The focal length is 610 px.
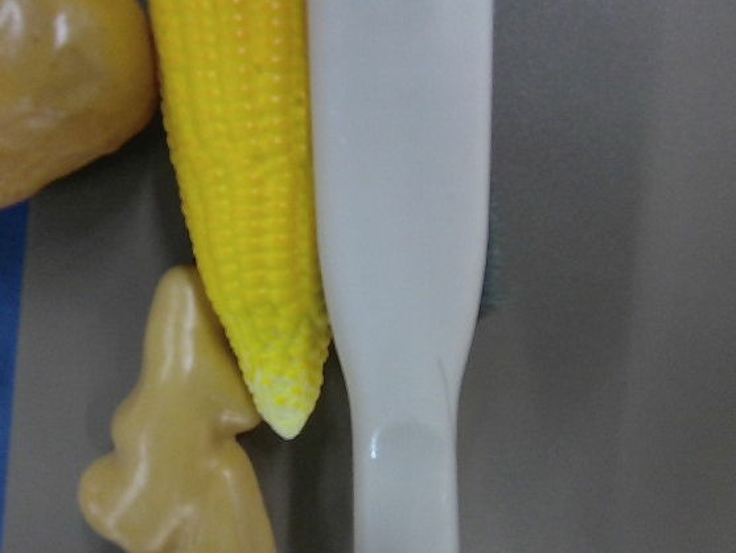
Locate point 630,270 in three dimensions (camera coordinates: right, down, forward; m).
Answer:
(0.077, -0.002, 0.182)

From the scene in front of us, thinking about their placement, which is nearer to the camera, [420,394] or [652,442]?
[420,394]

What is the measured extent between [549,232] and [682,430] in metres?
0.072

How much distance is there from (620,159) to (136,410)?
5.93 inches

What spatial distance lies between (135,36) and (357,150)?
0.064 m

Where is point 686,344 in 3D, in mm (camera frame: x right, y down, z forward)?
(94, 20, 184)

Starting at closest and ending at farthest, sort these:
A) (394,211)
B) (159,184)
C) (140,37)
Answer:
(394,211) → (140,37) → (159,184)

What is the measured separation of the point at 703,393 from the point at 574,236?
0.202 ft

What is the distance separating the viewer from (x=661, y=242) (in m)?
0.182

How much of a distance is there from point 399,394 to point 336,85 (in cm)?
6.1

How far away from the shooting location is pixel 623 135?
0.180 meters

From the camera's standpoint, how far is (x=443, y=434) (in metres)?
0.120

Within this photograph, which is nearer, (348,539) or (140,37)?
(140,37)

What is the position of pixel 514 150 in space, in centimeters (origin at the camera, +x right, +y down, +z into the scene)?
(4.3, -3.7, 17.9)

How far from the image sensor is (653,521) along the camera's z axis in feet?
0.611

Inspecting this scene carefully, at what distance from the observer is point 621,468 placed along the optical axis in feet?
0.608

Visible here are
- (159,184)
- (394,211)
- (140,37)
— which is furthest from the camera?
(159,184)

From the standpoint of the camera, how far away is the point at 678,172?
7.11 inches

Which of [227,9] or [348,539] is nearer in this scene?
[227,9]

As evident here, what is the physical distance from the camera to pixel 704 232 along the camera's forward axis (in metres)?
0.182

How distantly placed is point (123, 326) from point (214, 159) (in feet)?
0.232

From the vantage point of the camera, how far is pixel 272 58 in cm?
13.2

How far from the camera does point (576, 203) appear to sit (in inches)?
7.11
